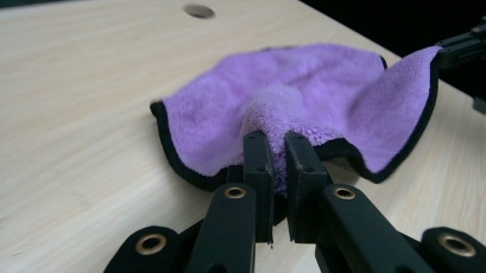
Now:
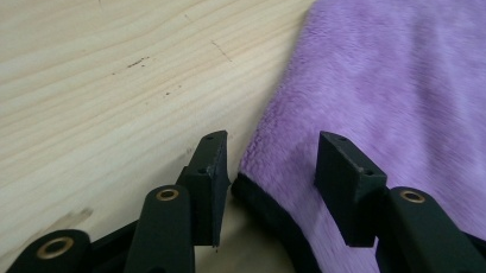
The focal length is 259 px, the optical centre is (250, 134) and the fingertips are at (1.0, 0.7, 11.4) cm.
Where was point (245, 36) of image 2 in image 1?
[110, 181]
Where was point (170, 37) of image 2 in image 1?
[31, 195]
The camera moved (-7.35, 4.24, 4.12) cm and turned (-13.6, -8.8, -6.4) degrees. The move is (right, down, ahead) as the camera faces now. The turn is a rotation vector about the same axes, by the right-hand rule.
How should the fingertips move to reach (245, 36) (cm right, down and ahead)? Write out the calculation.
Same point in image 1: (110, 181)
Lens distortion: small
With the camera's turn undone = (110, 181) rotated by (13.6, 8.8, 6.4) degrees = (158, 105)
Shift in x = 158 − 245 = -87 px
Pixels from centre = 158 − 250 = -92 px
Depth = (focal length × move right − pixels from centre × move ahead) ÷ shift = (259 × (-7.35) − (-92) × 4.12) ÷ (-87) = (-1903.65 − (-379.04)) ÷ (-87) = -1524.61 ÷ (-87) = 17.5 cm
Right of the camera = (x − centre x) × depth ÷ focal length = (245 − 250) × 17.5 ÷ 259 = -0.3 cm
Down from the camera = (y − centre y) × depth ÷ focal length = (36 − 134) × 17.5 ÷ 259 = -6.6 cm
Offset = (right, down, depth) − fingertips = (-0.3, -6.6, 17.5) − (1.0, 0.7, 11.4) = (-1.3, -7.3, 6.1) cm
Would closing now pinch that exact spot? no
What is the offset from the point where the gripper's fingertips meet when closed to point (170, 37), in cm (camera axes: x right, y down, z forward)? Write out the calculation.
Same point in image 1: (31, 195)
Lens distortion: small
With the camera's turn undone = (31, 195) rotated by (13.6, 8.8, 6.4) degrees = (93, 110)
Shift in x = 93 − 170 = -77 px
Pixels from centre = 93 − 250 = -157 px
Depth = (focal length × move right − pixels from centre × move ahead) ÷ shift = (259 × (-7.35) − (-157) × 4.12) ÷ (-77) = (-1903.65 − (-646.84)) ÷ (-77) = -1256.81 ÷ (-77) = 16.3 cm
Right of the camera = (x − centre x) × depth ÷ focal length = (170 − 250) × 16.3 ÷ 259 = -5.0 cm
Down from the camera = (y − centre y) × depth ÷ focal length = (37 − 134) × 16.3 ÷ 259 = -6.1 cm
Offset = (right, down, depth) − fingertips = (-5.0, -6.1, 16.3) − (1.0, 0.7, 11.4) = (-6.0, -6.8, 4.9) cm
Would closing now pinch that exact spot? no
